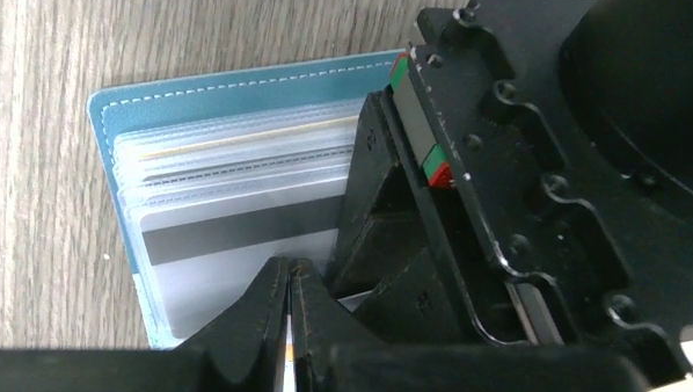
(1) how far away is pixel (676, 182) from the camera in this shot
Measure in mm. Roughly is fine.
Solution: 83 mm
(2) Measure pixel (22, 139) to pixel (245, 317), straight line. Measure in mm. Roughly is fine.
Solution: 90 mm
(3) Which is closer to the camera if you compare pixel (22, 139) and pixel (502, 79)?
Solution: pixel (502, 79)
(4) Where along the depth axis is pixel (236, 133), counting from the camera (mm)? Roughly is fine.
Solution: 143 mm
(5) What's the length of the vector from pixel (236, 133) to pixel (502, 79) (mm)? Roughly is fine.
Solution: 75 mm
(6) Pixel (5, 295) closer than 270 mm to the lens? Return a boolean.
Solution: true
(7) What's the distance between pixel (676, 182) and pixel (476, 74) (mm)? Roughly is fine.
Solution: 38 mm
